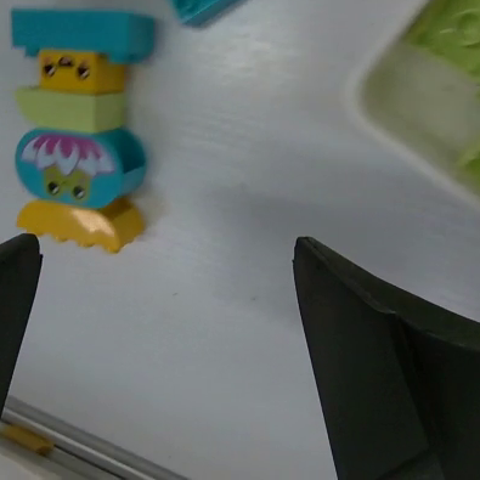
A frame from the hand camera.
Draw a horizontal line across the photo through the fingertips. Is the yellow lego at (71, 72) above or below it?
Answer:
In the photo, the yellow lego at (71, 72) is above the fingertips.
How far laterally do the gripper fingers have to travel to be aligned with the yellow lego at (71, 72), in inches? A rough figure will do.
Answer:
Looks like 2 in to the left.
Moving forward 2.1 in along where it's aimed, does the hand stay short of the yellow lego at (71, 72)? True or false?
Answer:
True
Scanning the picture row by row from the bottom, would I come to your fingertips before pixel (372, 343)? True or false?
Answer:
False.
